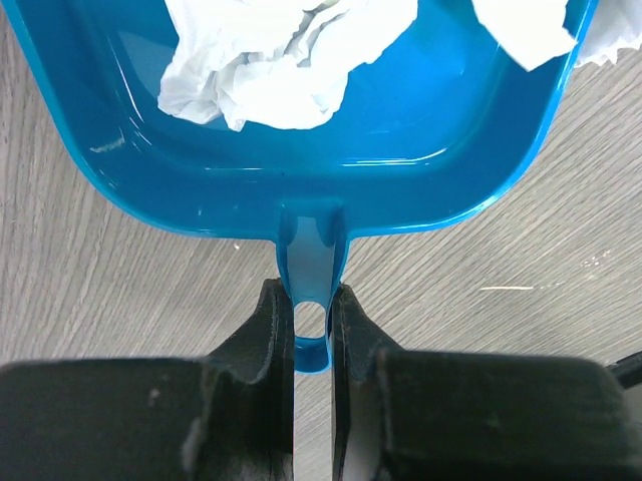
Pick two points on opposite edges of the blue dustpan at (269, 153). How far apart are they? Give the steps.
Actual size ≈ 11.3 cm
Edge pixels: (70, 153), (536, 153)
Apparent size = 536 − 70 = 466 px
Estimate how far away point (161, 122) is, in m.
0.12
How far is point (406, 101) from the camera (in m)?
0.11
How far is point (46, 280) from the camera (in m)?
0.19
